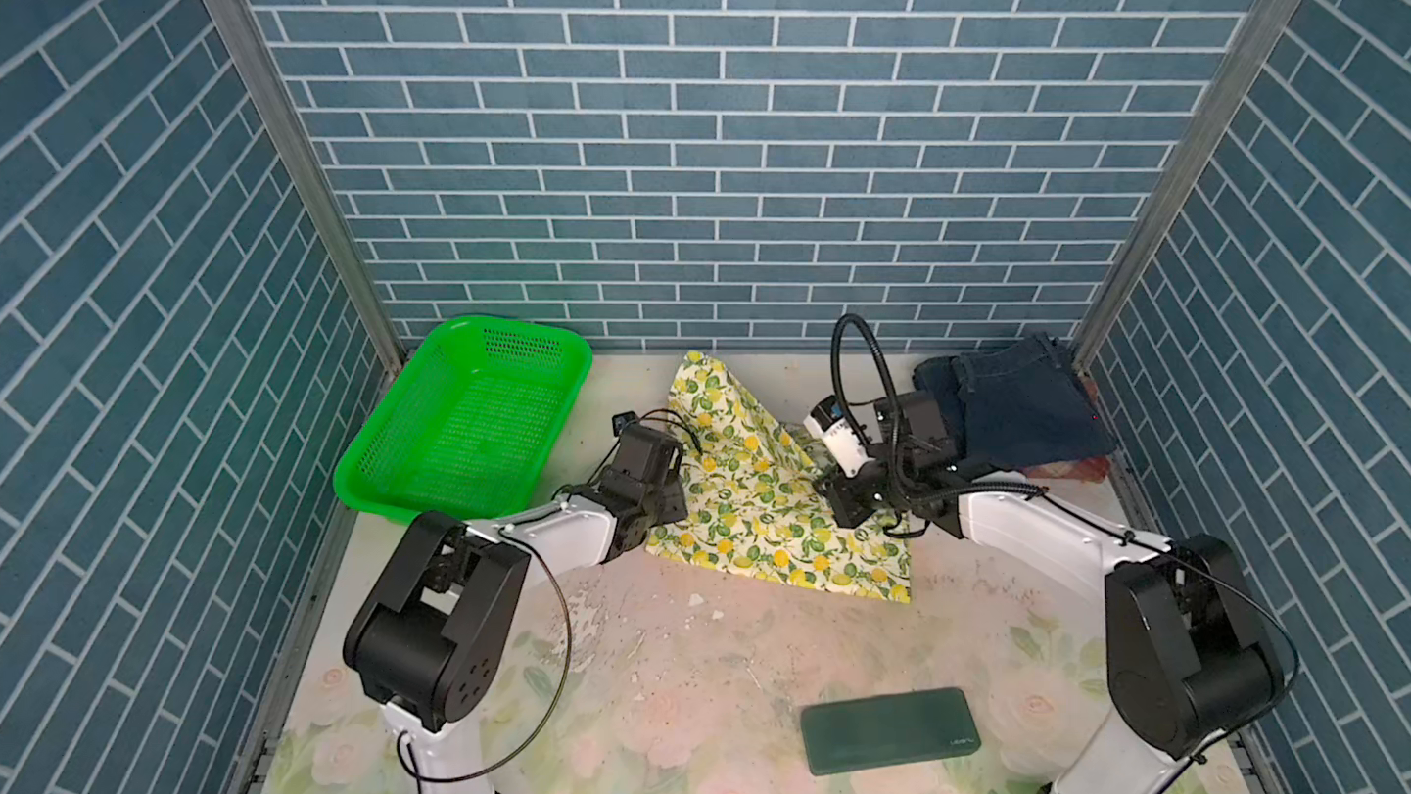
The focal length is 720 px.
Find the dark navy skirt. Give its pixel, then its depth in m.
(1029, 402), 1.094 m
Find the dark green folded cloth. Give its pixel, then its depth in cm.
(933, 723), 84.1 cm
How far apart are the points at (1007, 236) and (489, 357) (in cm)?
84.6
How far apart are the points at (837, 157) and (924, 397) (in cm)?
43.3
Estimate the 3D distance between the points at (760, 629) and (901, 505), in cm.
26.7
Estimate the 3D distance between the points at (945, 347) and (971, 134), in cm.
40.8
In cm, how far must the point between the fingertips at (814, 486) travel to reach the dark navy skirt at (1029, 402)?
39.9
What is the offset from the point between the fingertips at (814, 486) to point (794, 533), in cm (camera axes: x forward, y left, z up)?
6.0, 1.8, -7.1
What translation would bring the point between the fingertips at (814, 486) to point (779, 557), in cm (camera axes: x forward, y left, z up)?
4.4, 4.0, -10.1
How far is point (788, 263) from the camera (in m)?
1.138
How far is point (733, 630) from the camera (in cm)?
92.5
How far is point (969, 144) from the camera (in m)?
0.983
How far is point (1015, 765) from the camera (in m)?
0.825
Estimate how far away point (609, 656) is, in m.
0.901
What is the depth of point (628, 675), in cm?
88.5
